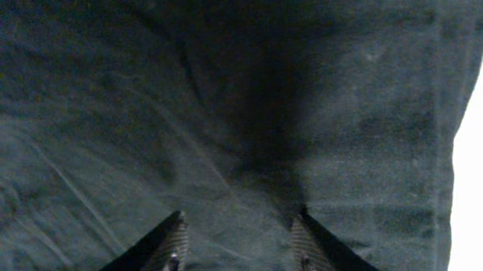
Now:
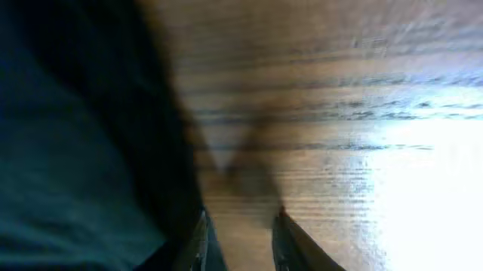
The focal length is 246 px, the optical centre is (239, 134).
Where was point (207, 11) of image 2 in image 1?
out of view
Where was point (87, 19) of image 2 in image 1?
out of view
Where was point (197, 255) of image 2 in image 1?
on the gripper
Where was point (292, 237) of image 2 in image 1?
on the gripper
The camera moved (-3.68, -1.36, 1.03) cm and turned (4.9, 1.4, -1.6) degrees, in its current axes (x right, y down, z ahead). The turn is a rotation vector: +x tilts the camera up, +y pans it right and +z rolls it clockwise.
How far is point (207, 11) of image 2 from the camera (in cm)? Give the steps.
Match in image 1: out of view, so can't triangulate
Estimated depth ≈ 7.0 cm
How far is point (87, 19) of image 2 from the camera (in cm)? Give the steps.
Match in image 1: out of view, so can't triangulate
Estimated depth ≈ 7.4 cm
